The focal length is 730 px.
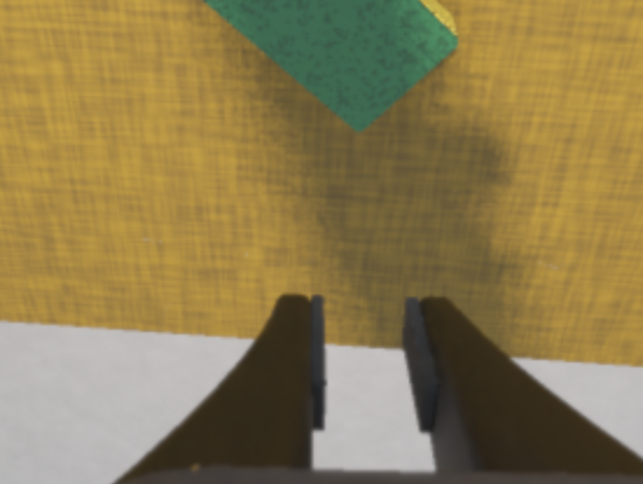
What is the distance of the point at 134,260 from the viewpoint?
510 millimetres

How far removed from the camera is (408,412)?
1.88 metres

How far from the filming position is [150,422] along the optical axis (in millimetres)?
1969

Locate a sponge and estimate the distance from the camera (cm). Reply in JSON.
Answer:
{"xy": [330, 5], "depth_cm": 35.5}

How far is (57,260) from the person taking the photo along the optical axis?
51.5cm

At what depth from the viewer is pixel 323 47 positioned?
369mm

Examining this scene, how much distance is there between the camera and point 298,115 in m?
0.43

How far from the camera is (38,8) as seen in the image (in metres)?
0.40

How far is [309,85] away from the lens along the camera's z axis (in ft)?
1.25
